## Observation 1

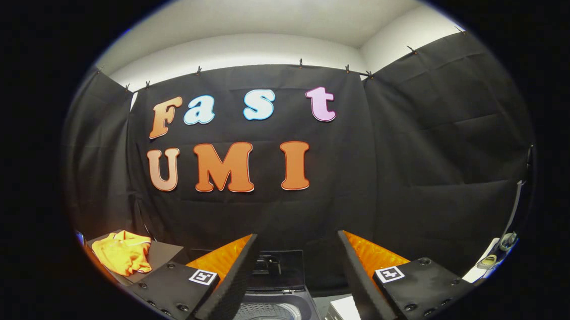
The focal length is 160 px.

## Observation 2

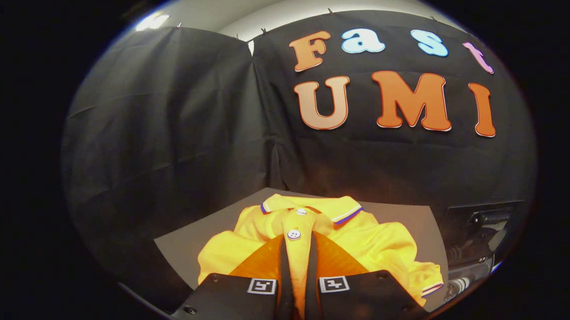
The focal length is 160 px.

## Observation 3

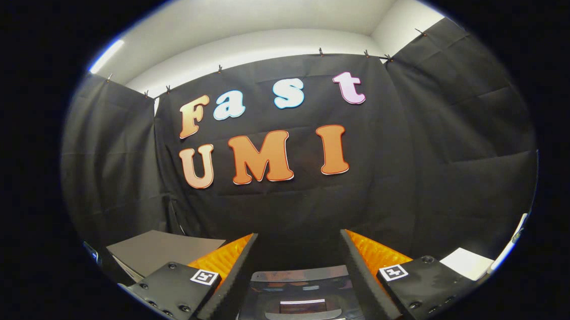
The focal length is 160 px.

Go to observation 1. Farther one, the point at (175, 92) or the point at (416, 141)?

The point at (175, 92) sits farther back.

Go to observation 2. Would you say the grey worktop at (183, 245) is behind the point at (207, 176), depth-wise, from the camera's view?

No

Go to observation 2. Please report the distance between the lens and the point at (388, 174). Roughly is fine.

706 millimeters, roughly.

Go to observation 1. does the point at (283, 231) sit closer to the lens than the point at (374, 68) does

Yes

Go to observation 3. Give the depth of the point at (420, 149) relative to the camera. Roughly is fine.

Maybe 822 millimeters.

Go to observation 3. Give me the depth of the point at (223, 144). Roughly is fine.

1047 millimeters, roughly.

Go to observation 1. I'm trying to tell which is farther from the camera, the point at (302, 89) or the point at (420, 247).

The point at (302, 89) is deeper.

